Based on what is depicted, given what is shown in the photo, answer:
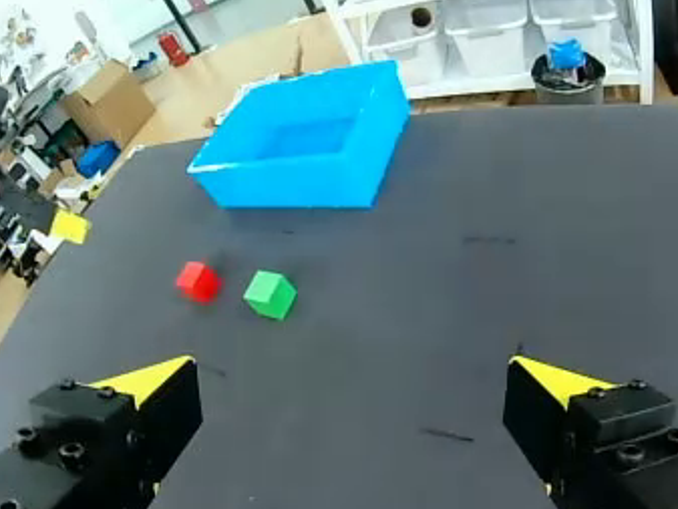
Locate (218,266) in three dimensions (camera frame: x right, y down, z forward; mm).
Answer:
(-134, 15, 460)

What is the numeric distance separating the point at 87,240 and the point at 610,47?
160.3 centimetres

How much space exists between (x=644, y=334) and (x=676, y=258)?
0.069 metres

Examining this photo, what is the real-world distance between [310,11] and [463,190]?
137.77 inches

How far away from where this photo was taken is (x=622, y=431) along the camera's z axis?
0.062m

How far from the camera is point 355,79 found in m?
0.472

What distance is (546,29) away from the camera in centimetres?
114.9

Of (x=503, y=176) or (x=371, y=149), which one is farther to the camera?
(x=371, y=149)

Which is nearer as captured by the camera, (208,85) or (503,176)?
(503,176)

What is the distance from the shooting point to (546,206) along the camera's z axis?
1.062 ft

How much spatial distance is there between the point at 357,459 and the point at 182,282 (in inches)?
10.22

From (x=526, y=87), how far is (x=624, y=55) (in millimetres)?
413

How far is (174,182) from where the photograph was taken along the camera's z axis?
637mm

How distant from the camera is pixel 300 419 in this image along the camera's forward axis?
30.6 cm

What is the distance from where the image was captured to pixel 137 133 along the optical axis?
3.172m

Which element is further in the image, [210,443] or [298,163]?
[298,163]

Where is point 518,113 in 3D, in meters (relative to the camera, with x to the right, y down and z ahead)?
(0.190, -0.148, 0.407)

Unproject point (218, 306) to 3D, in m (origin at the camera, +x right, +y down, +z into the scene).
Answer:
(-0.123, 0.054, 0.420)

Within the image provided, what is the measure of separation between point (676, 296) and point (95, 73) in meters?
4.186

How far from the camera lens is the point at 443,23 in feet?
4.486

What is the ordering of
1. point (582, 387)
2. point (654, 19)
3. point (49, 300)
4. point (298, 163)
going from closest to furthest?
point (582, 387) → point (298, 163) → point (49, 300) → point (654, 19)

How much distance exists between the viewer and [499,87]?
55.09 inches

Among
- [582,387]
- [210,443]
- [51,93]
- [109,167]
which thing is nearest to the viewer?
[582,387]
